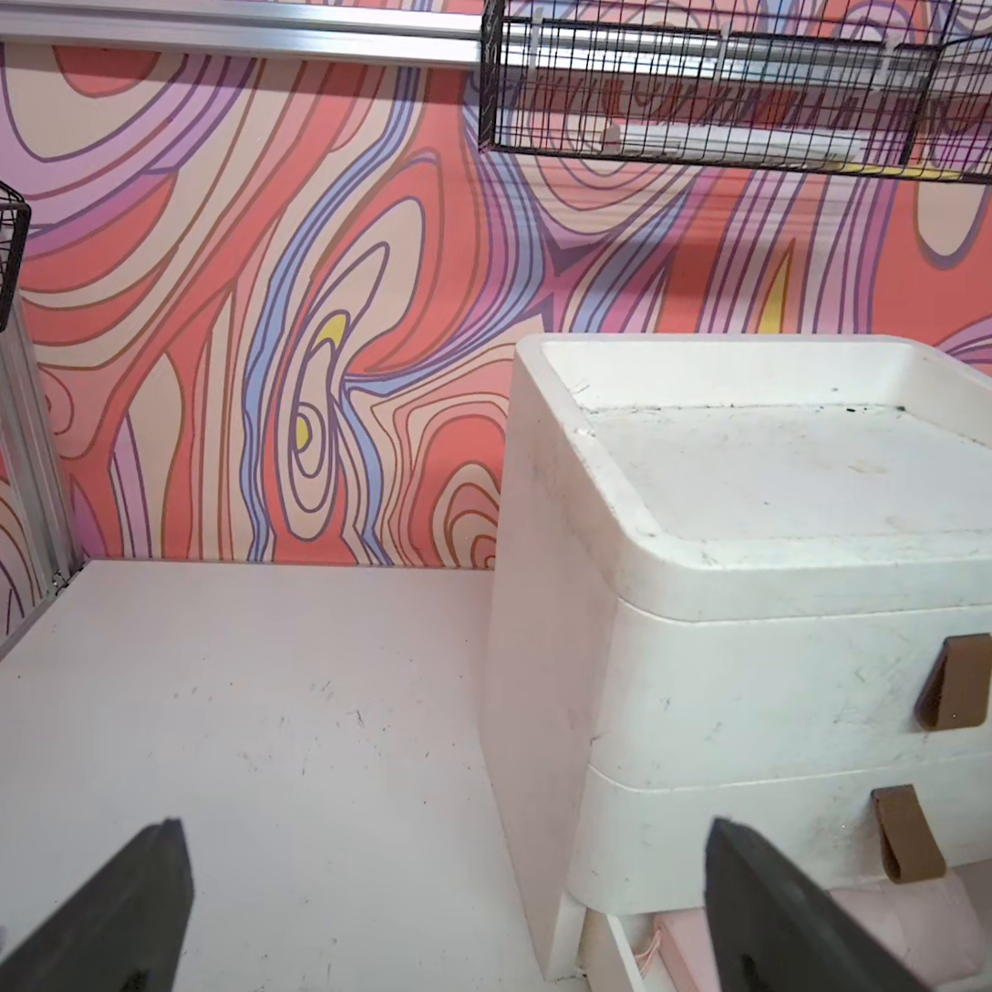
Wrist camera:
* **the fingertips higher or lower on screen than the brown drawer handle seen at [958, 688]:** lower
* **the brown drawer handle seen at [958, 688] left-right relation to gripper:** right
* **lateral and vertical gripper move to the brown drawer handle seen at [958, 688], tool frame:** right by 193 mm / down by 69 mm
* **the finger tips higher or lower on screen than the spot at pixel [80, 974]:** higher
